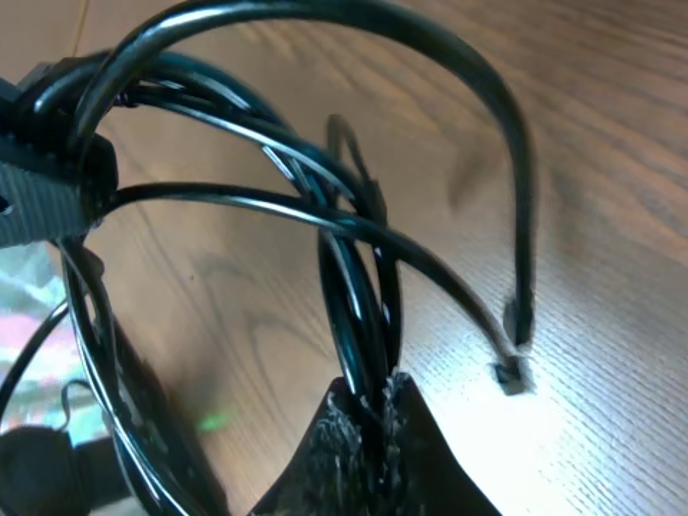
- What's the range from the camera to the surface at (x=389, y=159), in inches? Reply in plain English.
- The z-distance from the camera to the surface at (x=389, y=159) is 12.9 inches.
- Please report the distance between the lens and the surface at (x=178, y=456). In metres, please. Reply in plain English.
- From the lens, the surface at (x=178, y=456) is about 0.471 metres away.
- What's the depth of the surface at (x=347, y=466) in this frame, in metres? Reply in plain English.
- The camera sees the surface at (x=347, y=466) at a depth of 0.062 metres.
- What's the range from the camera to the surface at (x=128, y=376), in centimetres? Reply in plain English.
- The surface at (x=128, y=376) sits 54.1 centimetres from the camera.
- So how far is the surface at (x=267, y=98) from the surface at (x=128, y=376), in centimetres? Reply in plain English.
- The 3D distance between the surface at (x=267, y=98) and the surface at (x=128, y=376) comes to 35.3 centimetres.
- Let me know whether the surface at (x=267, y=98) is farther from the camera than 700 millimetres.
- no
